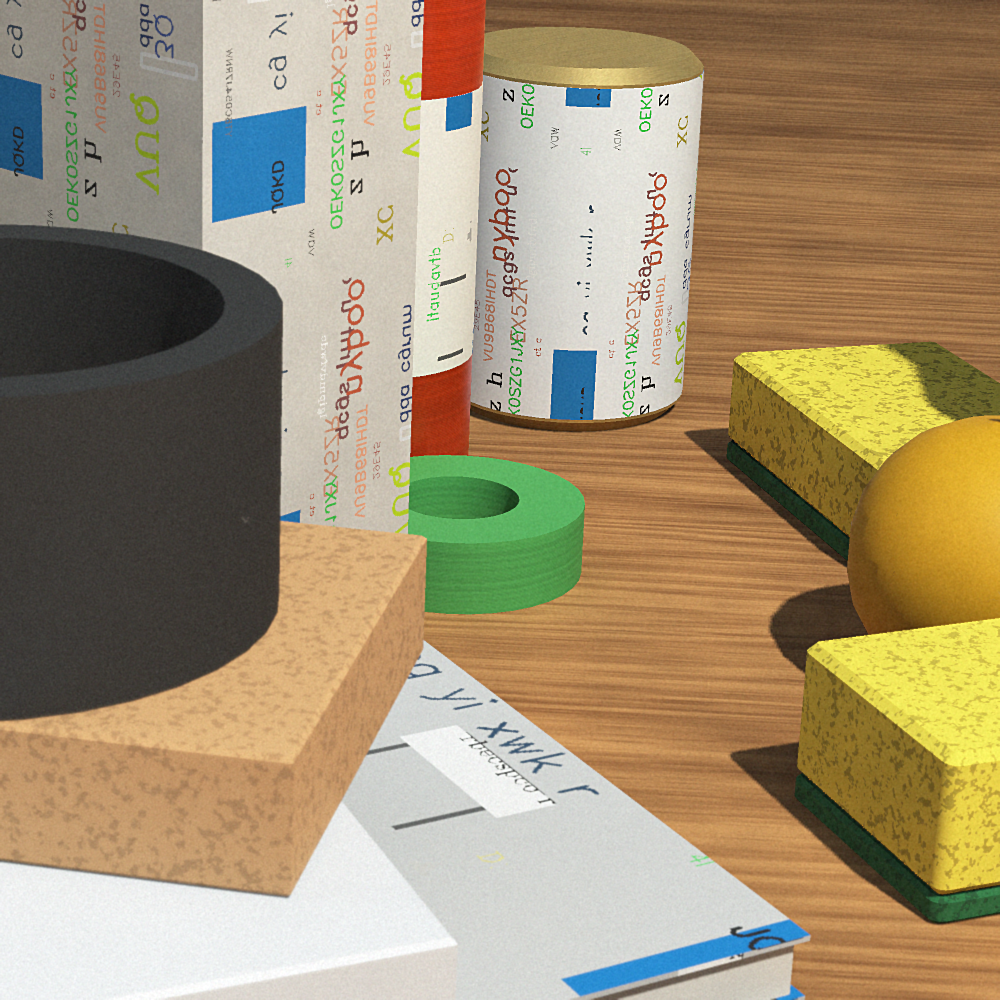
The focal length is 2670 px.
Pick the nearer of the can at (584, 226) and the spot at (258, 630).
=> spot at (258, 630)
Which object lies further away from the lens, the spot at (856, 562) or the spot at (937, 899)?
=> spot at (856, 562)
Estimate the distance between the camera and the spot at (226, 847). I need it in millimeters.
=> 375
